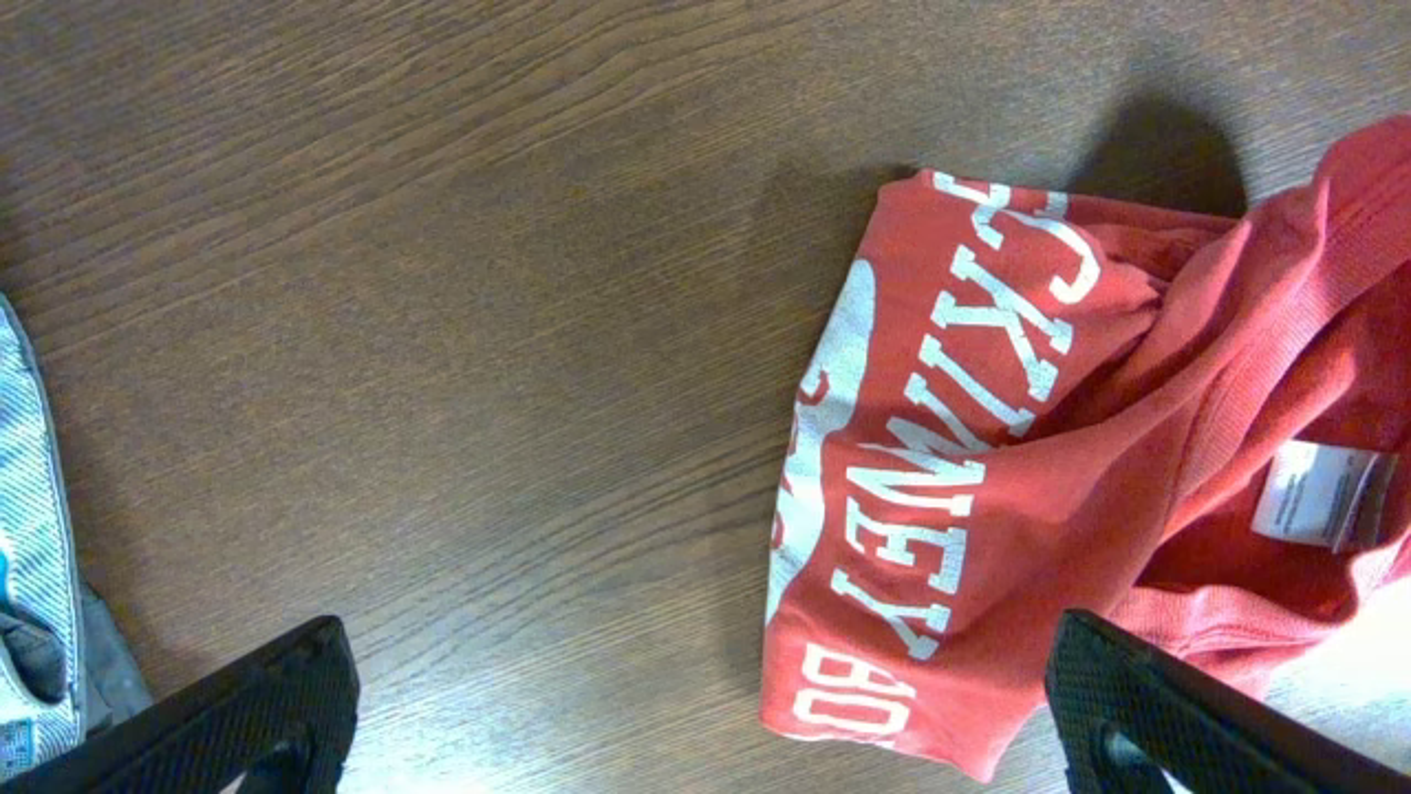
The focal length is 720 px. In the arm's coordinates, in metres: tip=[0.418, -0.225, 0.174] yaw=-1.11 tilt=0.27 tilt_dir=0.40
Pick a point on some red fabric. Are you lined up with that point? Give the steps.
Red fabric: at (1231, 351)
Spot straight below the gripper: (696, 399)
Offset right in the image ≈ 0.159 m
Offset up in the image ≈ 0.028 m
Image right, in the arm's axes = (cos(yaw), sin(yaw)) = (cos(-1.11), sin(-1.11)) = (0.445, -0.896)
Image up, in the arm's axes = (-sin(yaw), cos(yaw)) = (0.896, 0.445)
Move = offset right × image right + offset up × image up = 0.159 × (0.445, -0.896) + 0.028 × (0.896, 0.445) = (0.096, -0.130) m
New position = tip + move = (0.418, -0.225) + (0.096, -0.130) = (0.514, -0.355) m
Length of the move = √(0.096² + (-0.130)²) = 0.162 m
Lined up (within 0.02 m)? 0.162 ≥ 0.02, so no
